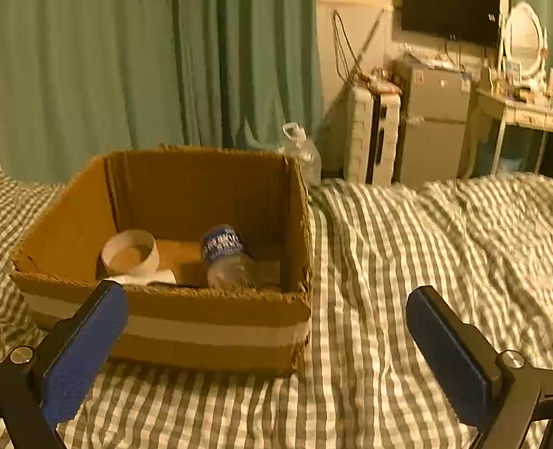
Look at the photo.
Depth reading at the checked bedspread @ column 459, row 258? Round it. In camera coordinates, the checked bedspread @ column 459, row 258 has a depth of 44 cm.
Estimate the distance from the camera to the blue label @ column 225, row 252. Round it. The camera's distance to the blue label @ column 225, row 252 comes out to 39 cm.
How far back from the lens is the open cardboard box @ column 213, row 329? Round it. Seen from the camera, the open cardboard box @ column 213, row 329 lies at a depth of 26 cm.
